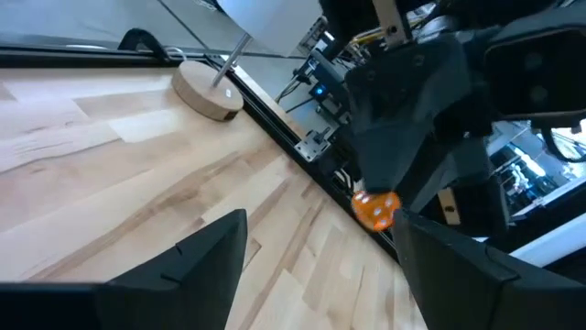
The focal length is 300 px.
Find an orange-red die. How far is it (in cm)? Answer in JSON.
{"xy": [375, 206], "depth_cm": 11.7}
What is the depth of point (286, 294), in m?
0.391
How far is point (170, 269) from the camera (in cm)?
6.3
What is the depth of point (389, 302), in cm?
54.3
